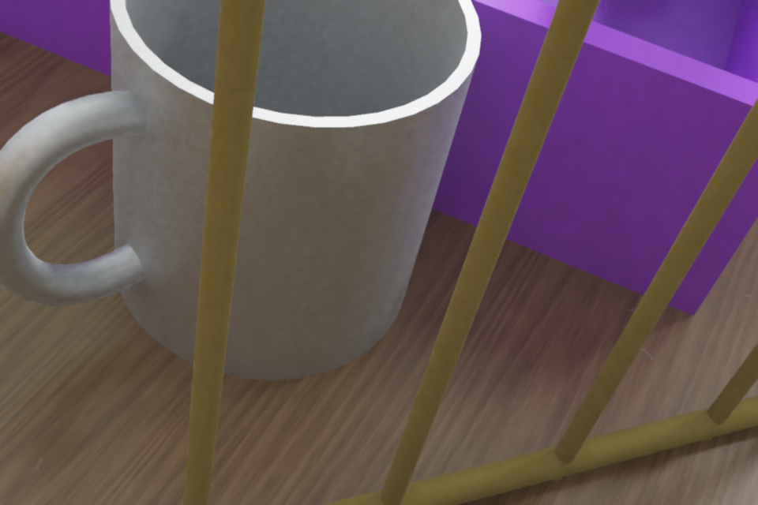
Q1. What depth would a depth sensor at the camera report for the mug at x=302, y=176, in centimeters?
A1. The mug at x=302, y=176 has a depth from the camera of 21 centimetres.

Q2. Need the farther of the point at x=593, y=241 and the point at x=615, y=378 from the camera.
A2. Of the point at x=593, y=241 and the point at x=615, y=378, the one with the larger depth is the point at x=593, y=241.

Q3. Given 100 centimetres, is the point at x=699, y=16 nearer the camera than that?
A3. Yes

